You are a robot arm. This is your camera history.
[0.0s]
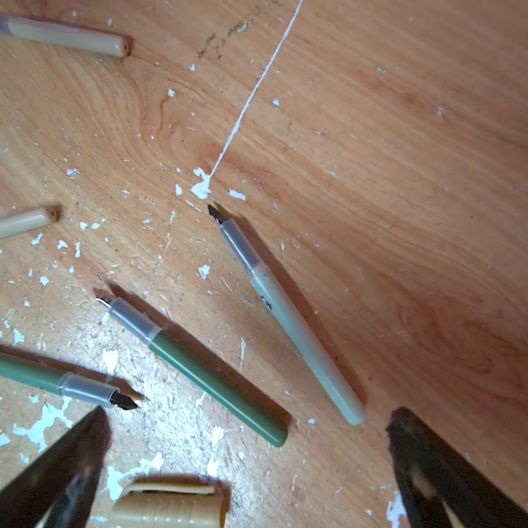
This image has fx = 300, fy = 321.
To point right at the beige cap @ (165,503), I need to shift 4cm to the left and 8cm down.
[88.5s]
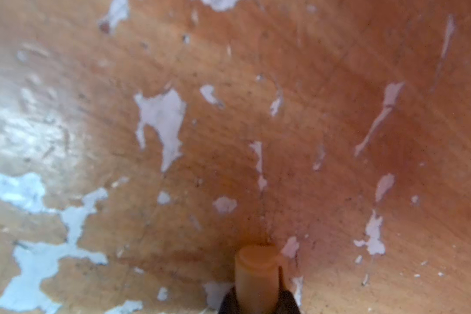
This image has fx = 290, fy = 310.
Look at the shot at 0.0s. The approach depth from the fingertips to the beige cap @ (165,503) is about 2cm.
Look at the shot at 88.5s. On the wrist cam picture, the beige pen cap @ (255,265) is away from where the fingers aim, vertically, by 2cm up.
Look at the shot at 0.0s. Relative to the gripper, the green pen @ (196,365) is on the left.
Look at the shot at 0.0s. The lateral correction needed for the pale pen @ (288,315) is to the right.
